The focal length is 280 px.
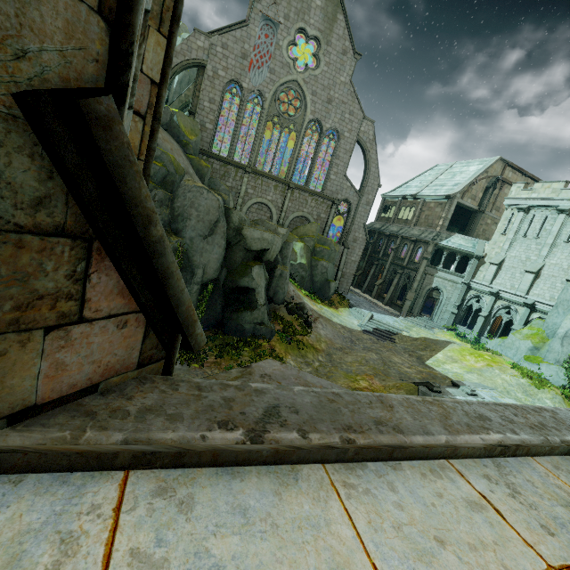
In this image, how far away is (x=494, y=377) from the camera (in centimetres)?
2058

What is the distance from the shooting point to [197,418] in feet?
6.06

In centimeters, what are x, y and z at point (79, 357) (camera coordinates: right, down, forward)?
(-116, 41, 162)

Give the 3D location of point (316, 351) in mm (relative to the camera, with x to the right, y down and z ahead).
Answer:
(2231, 4682, 20109)

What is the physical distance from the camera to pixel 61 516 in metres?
1.33

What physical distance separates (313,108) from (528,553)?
3444cm

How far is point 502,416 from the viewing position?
3.27m

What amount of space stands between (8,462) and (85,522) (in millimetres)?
468

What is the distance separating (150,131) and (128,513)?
147 inches

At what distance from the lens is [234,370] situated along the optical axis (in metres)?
2.56

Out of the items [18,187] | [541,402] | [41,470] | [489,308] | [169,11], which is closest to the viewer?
[18,187]

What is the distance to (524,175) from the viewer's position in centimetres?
3459

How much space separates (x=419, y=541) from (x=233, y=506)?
3.82 ft

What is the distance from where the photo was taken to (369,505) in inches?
73.9

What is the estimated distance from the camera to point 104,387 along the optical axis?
1.84 metres

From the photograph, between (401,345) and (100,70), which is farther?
(401,345)

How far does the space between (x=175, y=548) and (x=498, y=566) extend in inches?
75.4

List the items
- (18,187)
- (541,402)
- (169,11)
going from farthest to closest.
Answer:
(541,402), (169,11), (18,187)

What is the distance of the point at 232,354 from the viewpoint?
1548 cm

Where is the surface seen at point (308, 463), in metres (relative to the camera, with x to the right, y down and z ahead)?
(0.16, 1.24, 1.98)

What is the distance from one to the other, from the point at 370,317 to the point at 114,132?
95.7ft

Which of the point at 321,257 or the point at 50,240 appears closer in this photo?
the point at 50,240

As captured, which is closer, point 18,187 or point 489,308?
point 18,187
